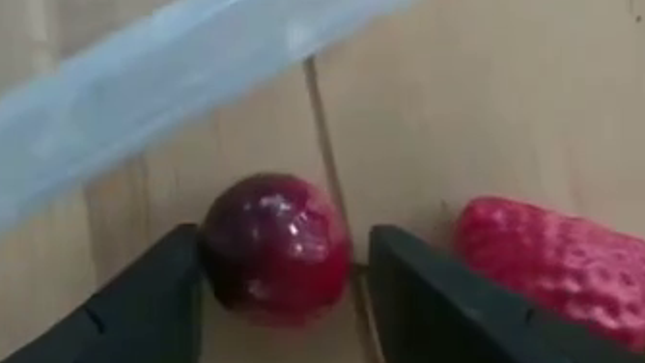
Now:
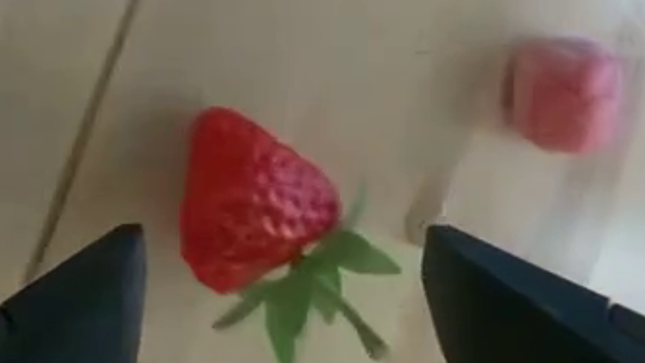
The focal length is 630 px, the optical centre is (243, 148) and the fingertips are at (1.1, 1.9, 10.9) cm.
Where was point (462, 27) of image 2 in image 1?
out of view
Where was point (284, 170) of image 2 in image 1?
[595, 246]
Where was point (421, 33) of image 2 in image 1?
out of view
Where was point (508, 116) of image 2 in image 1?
out of view
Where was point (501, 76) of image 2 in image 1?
out of view
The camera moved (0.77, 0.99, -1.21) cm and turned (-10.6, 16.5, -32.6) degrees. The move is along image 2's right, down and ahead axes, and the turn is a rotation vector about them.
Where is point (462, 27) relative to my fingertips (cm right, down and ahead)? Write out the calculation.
Match in image 1: out of view, so can't triangulate
Depth ≈ 15.2 cm
Right of the camera = (x − centre x) × depth / focal length = (462 − 243) × 15.2 / 630 = 5.3 cm
Down from the camera = (y − centre y) × depth / focal length = (27 − 148) × 15.2 / 630 = -2.9 cm
Offset = (right, down, depth) − fingertips = (5.3, -2.9, 15.2) − (1.1, 1.9, 10.9) = (4.2, -4.8, 4.3) cm
Is that point where the fingertips would close? no
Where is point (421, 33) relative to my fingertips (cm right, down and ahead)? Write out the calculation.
Match in image 1: out of view, so can't triangulate
Depth ≈ 14.8 cm
Right of the camera = (x − centre x) × depth / focal length = (421 − 243) × 14.8 / 630 = 4.2 cm
Down from the camera = (y − centre y) × depth / focal length = (33 − 148) × 14.8 / 630 = -2.7 cm
Offset = (right, down, depth) − fingertips = (4.2, -2.7, 14.8) − (1.1, 1.9, 10.9) = (3.1, -4.6, 3.9) cm
Is that point where the fingertips would close? no
